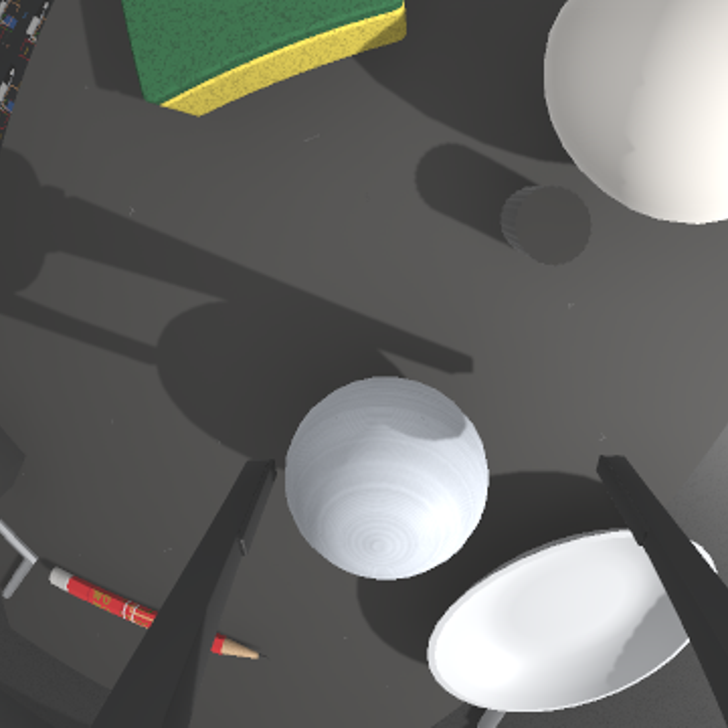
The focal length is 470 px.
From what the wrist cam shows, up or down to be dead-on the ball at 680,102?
It's up.

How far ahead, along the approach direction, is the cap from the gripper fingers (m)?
Around 0.015 meters to go.

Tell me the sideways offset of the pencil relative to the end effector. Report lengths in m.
My estimate is 0.151 meters to the left.

